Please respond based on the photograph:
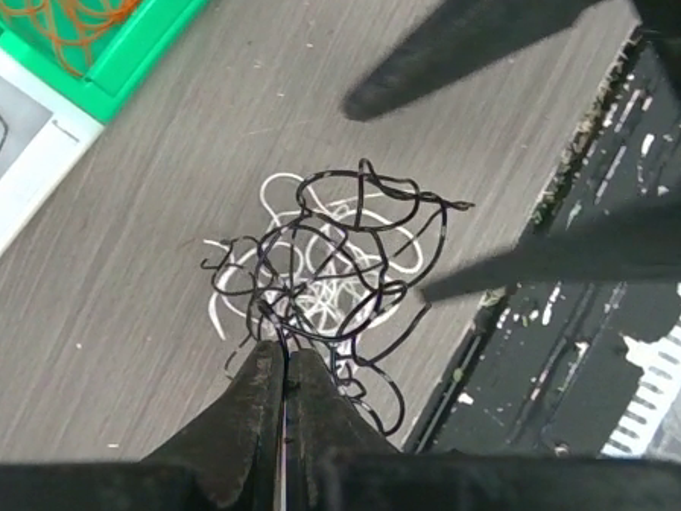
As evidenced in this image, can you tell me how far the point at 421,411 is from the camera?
0.432 m

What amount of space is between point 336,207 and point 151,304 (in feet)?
0.438

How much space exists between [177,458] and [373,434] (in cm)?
2.8

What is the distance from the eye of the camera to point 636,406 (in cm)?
43.9

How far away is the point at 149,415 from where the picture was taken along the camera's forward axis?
0.418 meters

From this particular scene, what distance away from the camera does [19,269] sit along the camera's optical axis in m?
0.404

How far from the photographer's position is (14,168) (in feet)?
1.169

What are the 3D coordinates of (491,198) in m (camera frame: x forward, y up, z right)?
(0.425, 0.036, 0.095)

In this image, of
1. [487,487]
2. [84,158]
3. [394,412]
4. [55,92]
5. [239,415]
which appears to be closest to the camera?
[487,487]

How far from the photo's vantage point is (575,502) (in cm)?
3.4

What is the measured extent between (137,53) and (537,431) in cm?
34.1

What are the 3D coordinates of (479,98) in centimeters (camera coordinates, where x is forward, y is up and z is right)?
(41.9, 9.8, 8.6)

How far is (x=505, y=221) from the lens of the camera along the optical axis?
42.6 cm

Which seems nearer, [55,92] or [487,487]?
[487,487]

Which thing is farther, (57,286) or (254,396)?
(57,286)

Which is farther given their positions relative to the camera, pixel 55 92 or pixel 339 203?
pixel 339 203

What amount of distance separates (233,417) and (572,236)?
78 mm

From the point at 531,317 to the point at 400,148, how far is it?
13.7 centimetres

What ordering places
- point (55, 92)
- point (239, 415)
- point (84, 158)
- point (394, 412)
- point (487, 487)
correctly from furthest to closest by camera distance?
point (394, 412) > point (84, 158) > point (55, 92) > point (239, 415) > point (487, 487)

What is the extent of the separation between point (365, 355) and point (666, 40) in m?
0.292

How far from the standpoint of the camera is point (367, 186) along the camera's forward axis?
0.417 meters

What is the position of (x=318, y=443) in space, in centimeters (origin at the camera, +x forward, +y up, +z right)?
(8.5, -2.5, -0.3)

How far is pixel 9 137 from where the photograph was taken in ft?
1.285
